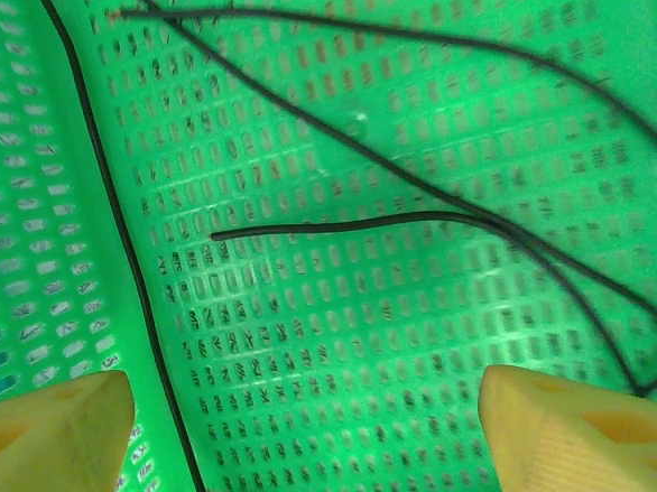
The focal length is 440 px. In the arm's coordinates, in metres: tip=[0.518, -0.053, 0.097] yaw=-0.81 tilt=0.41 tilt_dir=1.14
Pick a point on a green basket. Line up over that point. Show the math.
Green basket: pixel (326, 356)
Where the gripper would land: (334, 307)
Offset right in the image ~ -0.003 m
Offset up in the image ~ -0.019 m
Image right, in the arm's axes = (cos(yaw), sin(yaw)) = (cos(-0.81), sin(-0.81)) = (0.689, -0.724)
Image up, in the arm's axes = (-sin(yaw), cos(yaw)) = (0.724, 0.689)
Move = offset right * image right + offset up * image up = -0.003 * (0.689, -0.724) + (-0.019) * (0.724, 0.689) = (-0.016, -0.011) m
Target = tip + move = (0.518, -0.053) + (-0.016, -0.011) = (0.502, -0.064) m
Length of the move = sqrt((-0.016)**2 + (-0.011)**2) = 0.019 m
Lined up before the move (within 0.02 m)? 0.019 < 0.02, so yes
